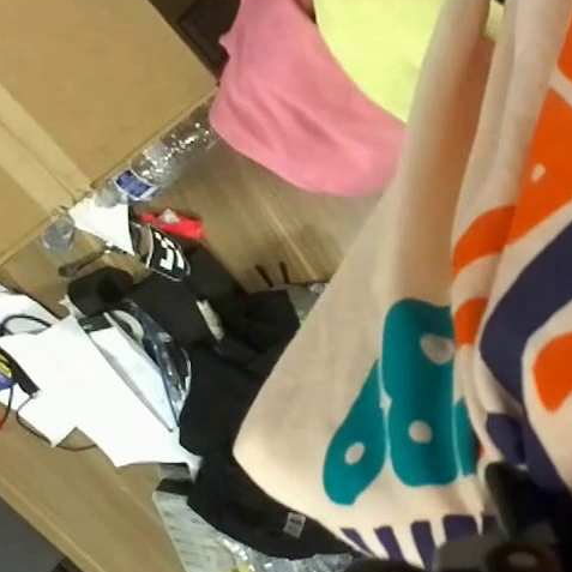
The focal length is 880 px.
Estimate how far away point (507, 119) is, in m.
0.174
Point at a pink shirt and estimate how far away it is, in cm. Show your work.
Position in the image: (294, 114)
Edge pixels: (235, 21), (356, 194)
Apparent span = √((356 - 235)² + (194 - 21)²) = 211 px
Physical span ≈ 11.6 cm
Depth = focal length · physical span / apparent span = 880 · 11.6 / 211 = 48.4 cm
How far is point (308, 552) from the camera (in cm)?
124.5
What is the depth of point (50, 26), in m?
0.592
